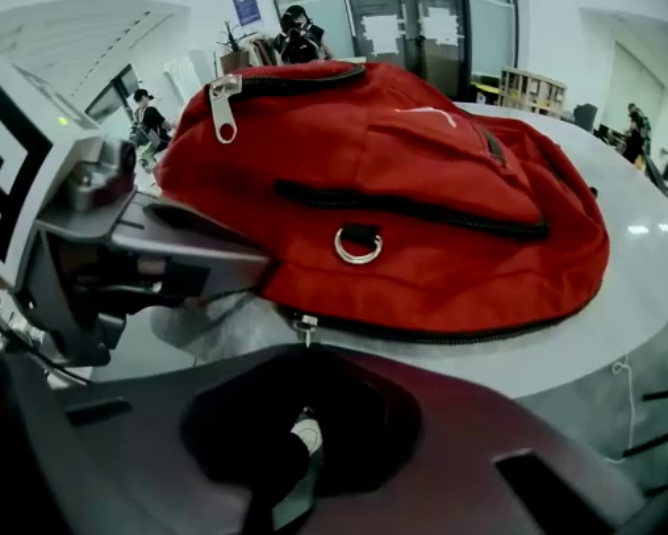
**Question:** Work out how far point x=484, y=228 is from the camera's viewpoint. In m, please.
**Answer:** 0.122 m

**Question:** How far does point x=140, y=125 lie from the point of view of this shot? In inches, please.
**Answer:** 47.5 in

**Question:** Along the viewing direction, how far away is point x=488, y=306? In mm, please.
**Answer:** 103 mm

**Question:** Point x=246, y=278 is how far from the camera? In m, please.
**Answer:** 0.119 m

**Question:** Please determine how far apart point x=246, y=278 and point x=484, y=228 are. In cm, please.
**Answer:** 16.4 cm

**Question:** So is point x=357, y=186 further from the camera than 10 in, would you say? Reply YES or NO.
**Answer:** NO

